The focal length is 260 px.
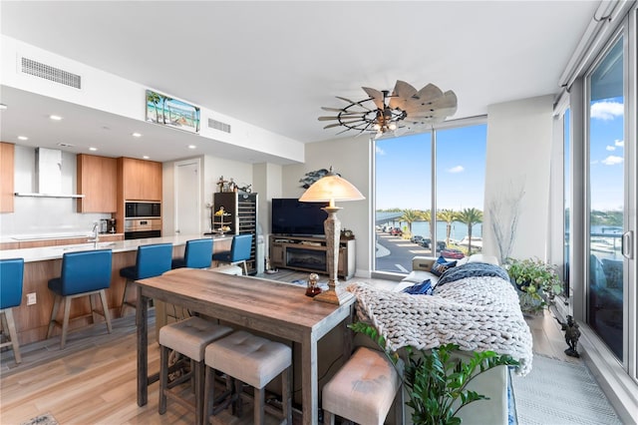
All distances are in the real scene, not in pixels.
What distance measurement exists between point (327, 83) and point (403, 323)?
9.26ft

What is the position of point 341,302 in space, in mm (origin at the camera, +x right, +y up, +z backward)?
(126, -505, -1479)

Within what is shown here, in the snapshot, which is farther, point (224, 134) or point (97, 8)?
point (224, 134)

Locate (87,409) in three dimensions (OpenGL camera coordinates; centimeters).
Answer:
(-159, -135, -182)

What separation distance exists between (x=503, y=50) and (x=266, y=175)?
15.5 feet

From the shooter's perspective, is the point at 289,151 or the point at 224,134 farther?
the point at 289,151

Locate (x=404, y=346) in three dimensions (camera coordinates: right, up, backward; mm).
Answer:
(444, -699, -1377)

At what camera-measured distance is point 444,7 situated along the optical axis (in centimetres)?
201

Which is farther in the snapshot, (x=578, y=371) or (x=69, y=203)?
(x=69, y=203)

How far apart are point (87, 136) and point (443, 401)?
523cm

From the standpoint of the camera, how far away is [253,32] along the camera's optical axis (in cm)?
228

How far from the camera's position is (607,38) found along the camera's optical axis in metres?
2.27

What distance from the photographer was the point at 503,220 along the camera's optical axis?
3820 millimetres

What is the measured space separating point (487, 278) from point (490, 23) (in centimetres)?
209

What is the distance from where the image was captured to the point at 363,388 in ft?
3.88

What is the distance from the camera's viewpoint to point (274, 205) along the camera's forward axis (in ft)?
20.1

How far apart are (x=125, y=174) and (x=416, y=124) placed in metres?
5.66

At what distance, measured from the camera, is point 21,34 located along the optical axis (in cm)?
221

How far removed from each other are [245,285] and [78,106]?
8.72 feet

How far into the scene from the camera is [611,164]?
7.55 feet

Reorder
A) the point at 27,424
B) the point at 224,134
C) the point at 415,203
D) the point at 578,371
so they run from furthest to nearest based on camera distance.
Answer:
the point at 415,203
the point at 224,134
the point at 578,371
the point at 27,424

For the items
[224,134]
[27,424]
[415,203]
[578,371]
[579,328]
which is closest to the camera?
[27,424]

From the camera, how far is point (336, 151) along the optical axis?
5730 mm
